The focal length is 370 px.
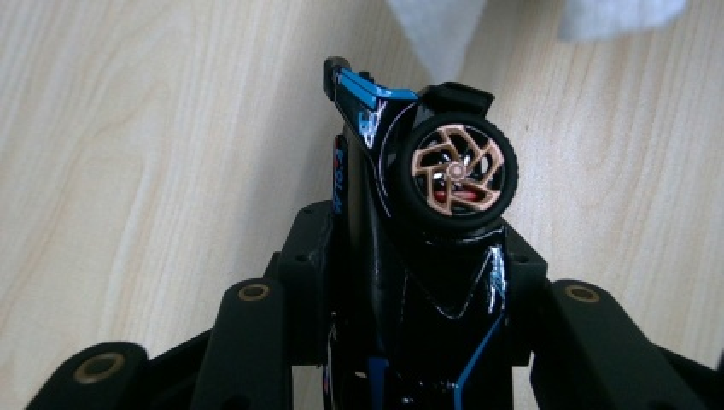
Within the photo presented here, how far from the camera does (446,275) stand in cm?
6.2

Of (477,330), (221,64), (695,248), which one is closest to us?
(477,330)

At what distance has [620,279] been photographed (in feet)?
0.396

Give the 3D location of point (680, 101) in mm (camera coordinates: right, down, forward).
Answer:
(108, -35, 125)

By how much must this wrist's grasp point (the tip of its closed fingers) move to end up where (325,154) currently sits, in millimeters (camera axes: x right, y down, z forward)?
(-23, -26, 21)

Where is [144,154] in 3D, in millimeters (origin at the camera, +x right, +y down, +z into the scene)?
(-84, -19, 142)

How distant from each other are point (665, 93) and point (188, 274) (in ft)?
0.586

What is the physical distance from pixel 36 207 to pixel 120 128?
4.5 cm

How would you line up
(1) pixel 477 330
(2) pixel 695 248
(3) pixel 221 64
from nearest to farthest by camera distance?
(1) pixel 477 330, (2) pixel 695 248, (3) pixel 221 64

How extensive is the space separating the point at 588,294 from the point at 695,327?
84 mm

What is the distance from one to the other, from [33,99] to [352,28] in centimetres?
13.2

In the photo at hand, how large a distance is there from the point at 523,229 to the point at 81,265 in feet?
0.534

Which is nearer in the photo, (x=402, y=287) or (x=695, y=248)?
(x=402, y=287)

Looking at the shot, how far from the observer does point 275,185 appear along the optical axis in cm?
13.5

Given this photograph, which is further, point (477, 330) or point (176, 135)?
point (176, 135)

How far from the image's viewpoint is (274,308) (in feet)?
0.208

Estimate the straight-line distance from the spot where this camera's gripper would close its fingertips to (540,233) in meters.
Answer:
0.052

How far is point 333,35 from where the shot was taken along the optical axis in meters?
0.139

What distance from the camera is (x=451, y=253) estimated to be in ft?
0.201

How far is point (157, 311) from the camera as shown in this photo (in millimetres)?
135

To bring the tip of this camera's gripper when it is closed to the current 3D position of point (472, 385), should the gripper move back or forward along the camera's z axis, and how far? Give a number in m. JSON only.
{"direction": "back", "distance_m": 0.050}

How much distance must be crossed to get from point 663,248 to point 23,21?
0.846ft

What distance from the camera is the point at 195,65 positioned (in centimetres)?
14.3

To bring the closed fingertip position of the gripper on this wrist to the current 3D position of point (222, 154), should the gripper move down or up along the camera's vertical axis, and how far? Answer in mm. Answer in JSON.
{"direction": "up", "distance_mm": 26}

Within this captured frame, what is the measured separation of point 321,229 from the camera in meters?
0.085

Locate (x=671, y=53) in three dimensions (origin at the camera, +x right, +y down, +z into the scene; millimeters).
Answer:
(106, -52, 126)

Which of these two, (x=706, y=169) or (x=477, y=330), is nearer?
(x=477, y=330)
